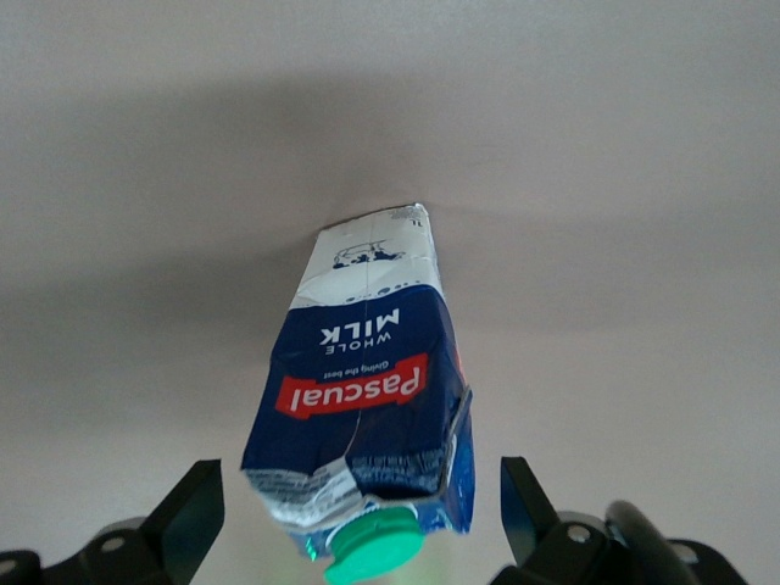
Distance from the end of the fingers to the dark blue milk carton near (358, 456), please. (in millimetres) Number only.
Answer: 26
Left/right offset of the green cap with respect to the end effector in millimetres? Number only. Count right as positive.
Answer: +8
wrist camera vertical offset from the gripper axis to the green cap
(in millimetres) Number only. Use signs: + is up.
Answer: -16
